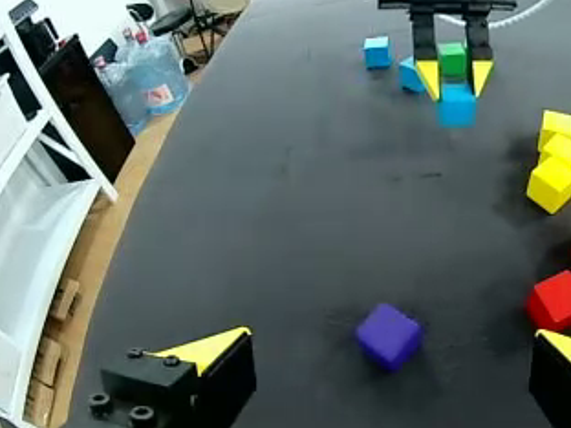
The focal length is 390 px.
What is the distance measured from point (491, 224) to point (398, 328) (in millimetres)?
126

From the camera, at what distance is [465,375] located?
21.4 centimetres

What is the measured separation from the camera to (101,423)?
0.06 m

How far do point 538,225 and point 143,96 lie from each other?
7.174 ft

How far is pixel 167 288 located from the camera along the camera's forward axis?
34.0 centimetres

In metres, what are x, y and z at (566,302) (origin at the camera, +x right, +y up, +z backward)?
(0.171, -0.060, -0.190)

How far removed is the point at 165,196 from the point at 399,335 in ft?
0.99

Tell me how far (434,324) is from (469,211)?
0.344ft

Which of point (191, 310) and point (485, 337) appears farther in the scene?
point (191, 310)

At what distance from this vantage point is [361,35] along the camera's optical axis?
0.54m

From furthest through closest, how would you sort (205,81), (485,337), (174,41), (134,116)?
(174,41) → (134,116) → (205,81) → (485,337)

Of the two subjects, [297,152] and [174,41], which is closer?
[297,152]

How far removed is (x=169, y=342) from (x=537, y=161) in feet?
1.20

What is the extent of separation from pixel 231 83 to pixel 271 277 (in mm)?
340

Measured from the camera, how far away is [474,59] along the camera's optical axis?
30.3 cm

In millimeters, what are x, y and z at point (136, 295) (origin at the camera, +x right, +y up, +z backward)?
(-146, -77, -346)

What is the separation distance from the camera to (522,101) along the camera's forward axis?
352mm

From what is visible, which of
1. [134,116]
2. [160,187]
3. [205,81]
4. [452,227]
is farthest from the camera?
[134,116]

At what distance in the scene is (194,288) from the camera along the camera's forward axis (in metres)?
0.33

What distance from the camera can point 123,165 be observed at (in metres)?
1.96

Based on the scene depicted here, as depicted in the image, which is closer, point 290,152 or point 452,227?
point 452,227

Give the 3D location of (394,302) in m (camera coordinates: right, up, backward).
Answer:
(0.076, -0.065, -0.265)

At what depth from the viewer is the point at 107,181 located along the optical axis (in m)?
1.72
